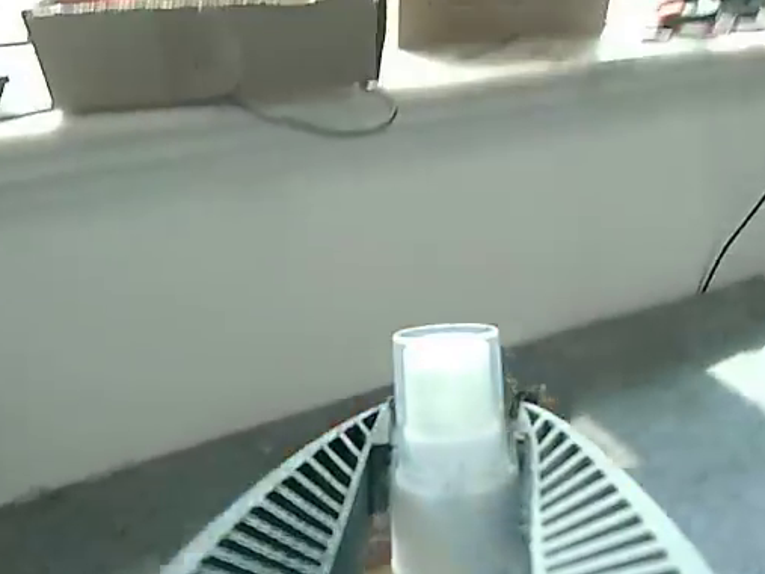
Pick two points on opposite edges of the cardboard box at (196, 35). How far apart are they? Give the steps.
Physical span ≈ 18.8 cm
Endpoints: (36, 49), (382, 21)
Span in the image = √((382 - 36)² + (49 - 21)²) = 347 px
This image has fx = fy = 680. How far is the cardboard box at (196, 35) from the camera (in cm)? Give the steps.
Distance = focal length × physical span / span in the image = 680 × 18.8 / 347 = 36.8 cm
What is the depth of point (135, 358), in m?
0.490
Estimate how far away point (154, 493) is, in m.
0.509
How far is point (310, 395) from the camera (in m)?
0.576
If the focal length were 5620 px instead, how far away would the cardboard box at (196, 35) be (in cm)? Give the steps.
Distance = focal length × physical span / span in the image = 5620 × 18.8 / 347 = 304.5 cm
